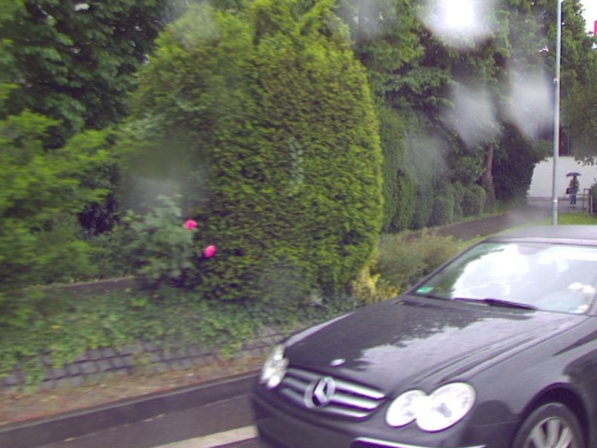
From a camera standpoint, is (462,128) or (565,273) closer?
(565,273)

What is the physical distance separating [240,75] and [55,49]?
20.5ft

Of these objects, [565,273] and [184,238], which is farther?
[184,238]

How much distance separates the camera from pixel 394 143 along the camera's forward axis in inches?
912

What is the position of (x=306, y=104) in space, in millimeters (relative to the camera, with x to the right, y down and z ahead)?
(94, -1212, 7871)

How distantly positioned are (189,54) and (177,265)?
6.76ft

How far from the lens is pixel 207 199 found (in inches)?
290

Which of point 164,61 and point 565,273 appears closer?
point 565,273

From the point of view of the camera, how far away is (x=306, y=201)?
7.79 meters

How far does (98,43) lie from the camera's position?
1248 centimetres

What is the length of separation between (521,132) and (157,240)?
114 ft

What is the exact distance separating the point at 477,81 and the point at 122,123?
20.9 m

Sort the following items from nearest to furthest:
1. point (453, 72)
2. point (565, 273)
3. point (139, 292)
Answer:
point (565, 273), point (139, 292), point (453, 72)

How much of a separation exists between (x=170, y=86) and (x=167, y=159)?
0.75 m

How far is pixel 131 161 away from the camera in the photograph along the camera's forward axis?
8207 mm

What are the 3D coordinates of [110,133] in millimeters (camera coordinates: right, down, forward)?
(-1819, -855, 7411)

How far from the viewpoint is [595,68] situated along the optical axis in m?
35.2

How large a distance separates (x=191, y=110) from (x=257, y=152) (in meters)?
0.76

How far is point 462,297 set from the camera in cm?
447

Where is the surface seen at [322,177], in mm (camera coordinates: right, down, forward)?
(266, -477, 7966)

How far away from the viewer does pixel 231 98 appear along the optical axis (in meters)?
7.34

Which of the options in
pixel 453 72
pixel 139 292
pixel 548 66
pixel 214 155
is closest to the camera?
pixel 214 155

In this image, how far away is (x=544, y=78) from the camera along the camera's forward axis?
3247cm
